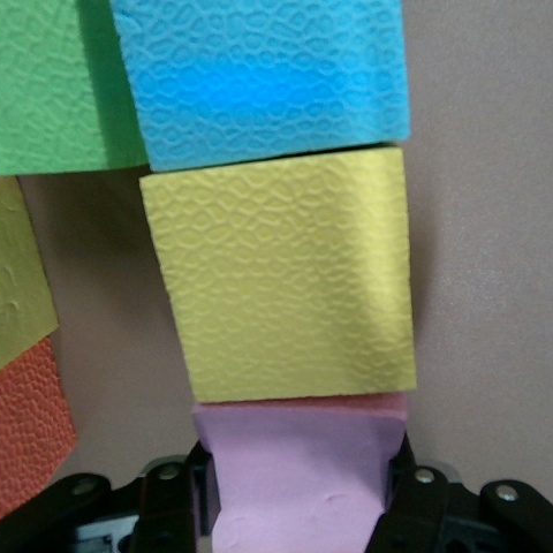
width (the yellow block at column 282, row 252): 2.3 inches
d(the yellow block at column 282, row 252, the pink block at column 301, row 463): 2.6 inches
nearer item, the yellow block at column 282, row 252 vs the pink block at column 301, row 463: the yellow block
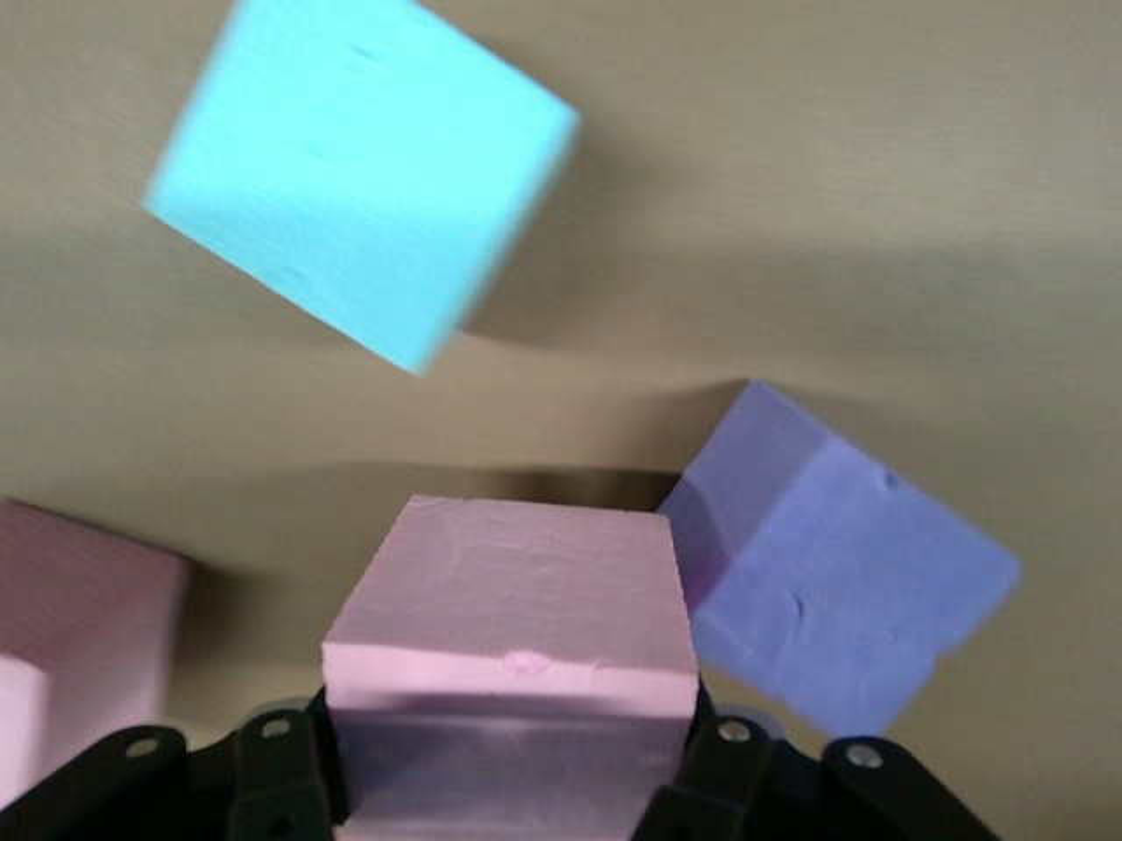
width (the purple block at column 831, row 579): 3.1 inches
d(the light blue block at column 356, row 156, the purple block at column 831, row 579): 5.2 inches
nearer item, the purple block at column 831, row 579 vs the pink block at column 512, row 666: the pink block
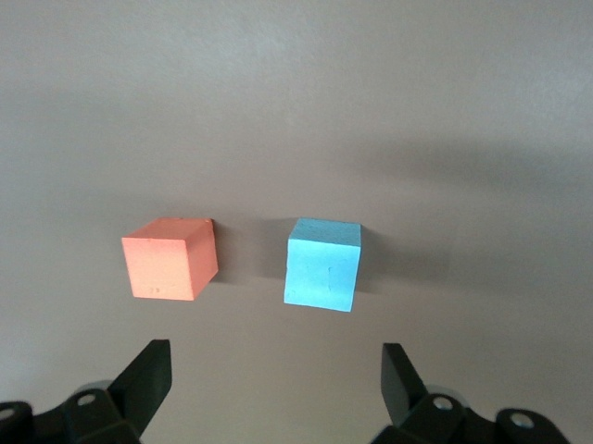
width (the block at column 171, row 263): 3.3 inches
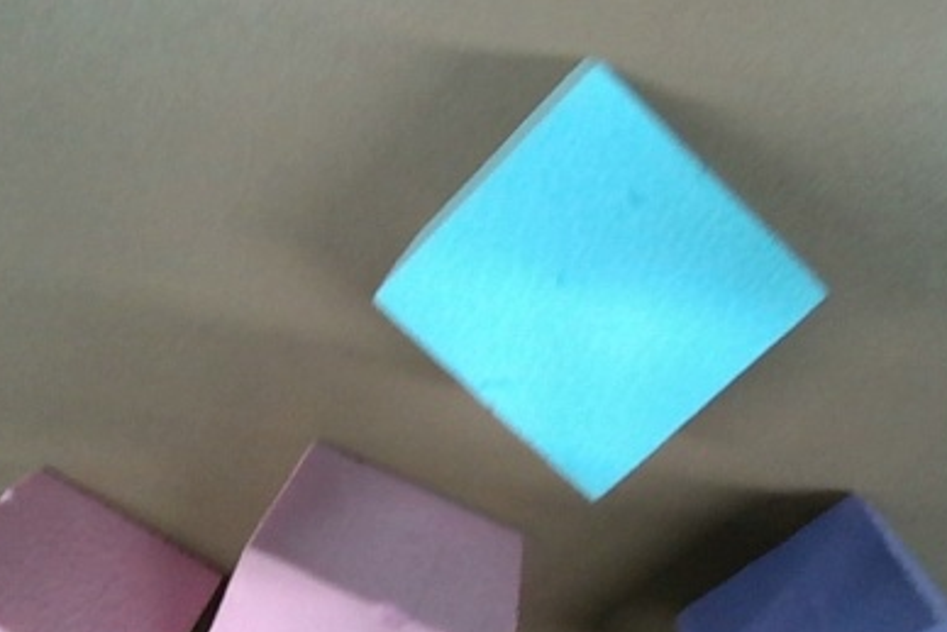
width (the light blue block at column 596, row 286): 2.3 inches
